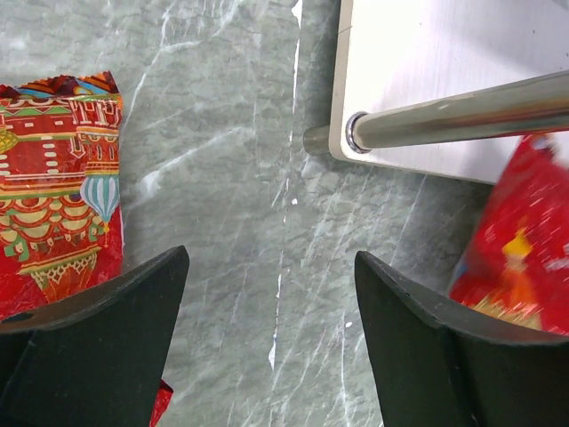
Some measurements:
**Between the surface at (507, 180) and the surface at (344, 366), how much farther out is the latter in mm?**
approximately 83 mm

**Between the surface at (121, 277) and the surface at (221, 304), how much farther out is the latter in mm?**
approximately 178 mm

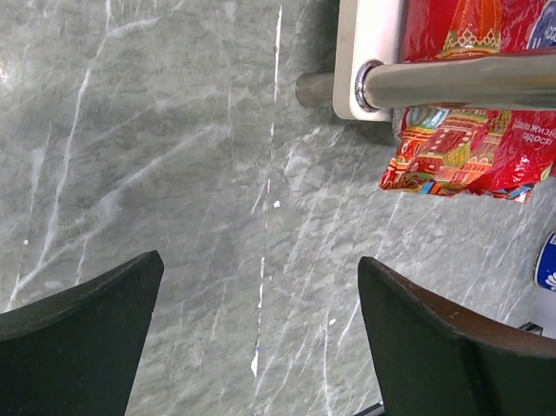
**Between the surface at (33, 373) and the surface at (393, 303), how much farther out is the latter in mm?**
approximately 34 mm

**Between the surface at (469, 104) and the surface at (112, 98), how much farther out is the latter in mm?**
approximately 29 mm

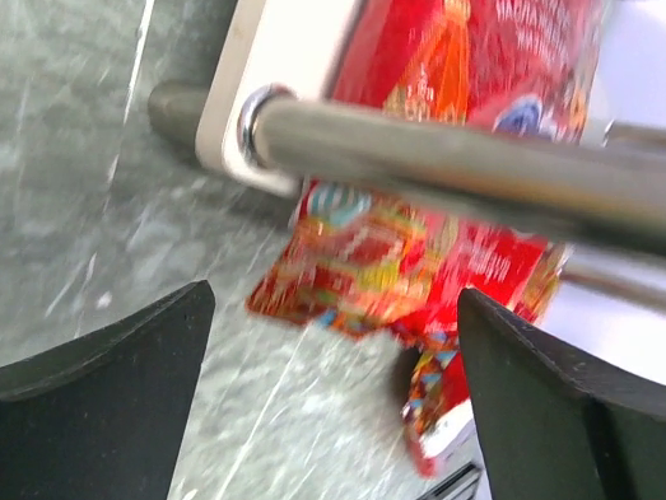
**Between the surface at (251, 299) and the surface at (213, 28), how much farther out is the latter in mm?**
approximately 46 mm

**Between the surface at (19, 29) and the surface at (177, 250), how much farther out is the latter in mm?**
approximately 72 mm

